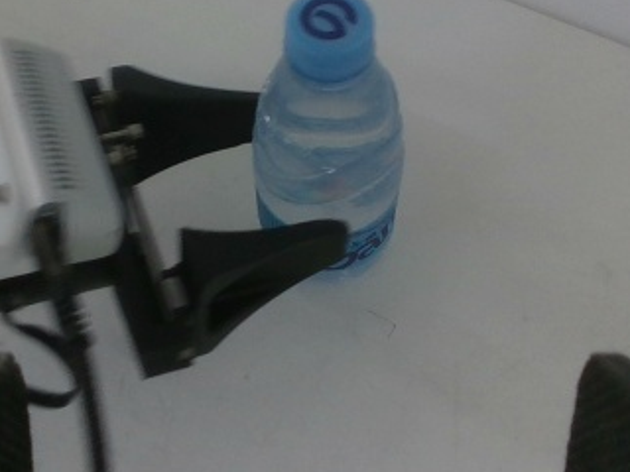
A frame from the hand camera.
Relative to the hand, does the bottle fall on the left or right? right
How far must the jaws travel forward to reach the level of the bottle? approx. 22.4 cm
